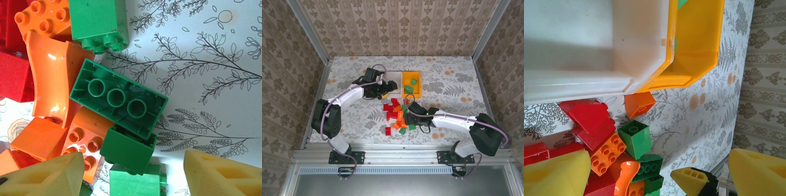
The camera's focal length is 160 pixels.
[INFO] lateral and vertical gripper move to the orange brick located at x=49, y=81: left by 0.06 m, up by 0.03 m
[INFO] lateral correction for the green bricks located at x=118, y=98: left by 0.01 m
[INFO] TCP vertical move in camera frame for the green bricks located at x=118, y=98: up
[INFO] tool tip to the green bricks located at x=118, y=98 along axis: 0.04 m
